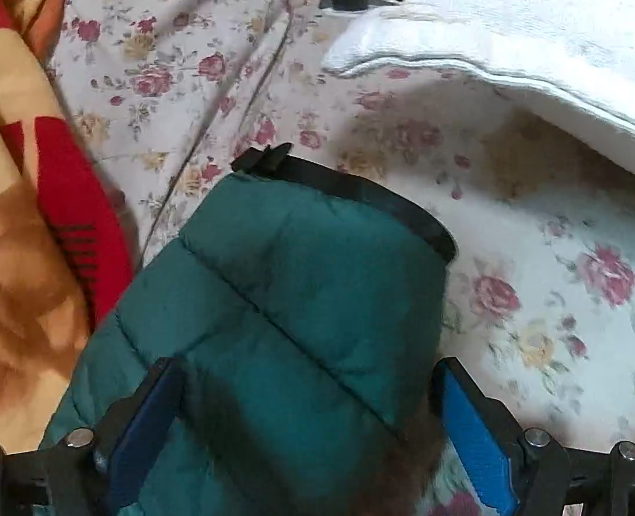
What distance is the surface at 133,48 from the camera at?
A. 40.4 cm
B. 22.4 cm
B.
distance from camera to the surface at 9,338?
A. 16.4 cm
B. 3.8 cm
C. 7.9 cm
A.
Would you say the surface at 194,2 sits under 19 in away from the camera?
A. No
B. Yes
B.
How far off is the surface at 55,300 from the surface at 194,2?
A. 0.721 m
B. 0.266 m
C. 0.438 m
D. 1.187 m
B.
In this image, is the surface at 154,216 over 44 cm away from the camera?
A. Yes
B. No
B.
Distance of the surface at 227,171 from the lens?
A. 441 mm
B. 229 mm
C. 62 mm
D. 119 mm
B.
